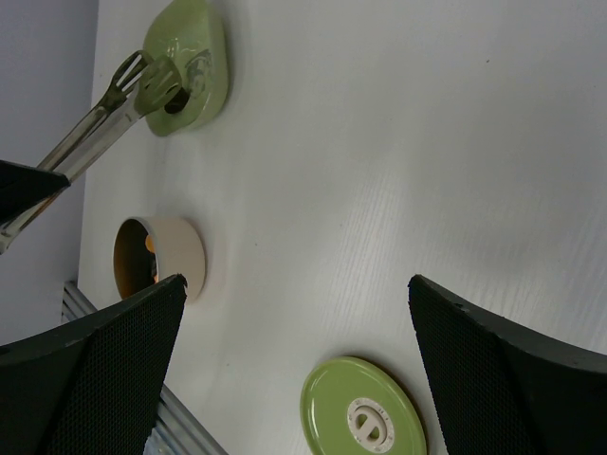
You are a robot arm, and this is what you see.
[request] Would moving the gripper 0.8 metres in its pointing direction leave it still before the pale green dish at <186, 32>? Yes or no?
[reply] no
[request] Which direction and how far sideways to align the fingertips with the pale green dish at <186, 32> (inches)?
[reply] left: 5.3 inches
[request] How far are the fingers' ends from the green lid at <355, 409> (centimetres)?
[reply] approx. 20.4 centimetres
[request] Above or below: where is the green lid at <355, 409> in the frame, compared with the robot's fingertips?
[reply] below
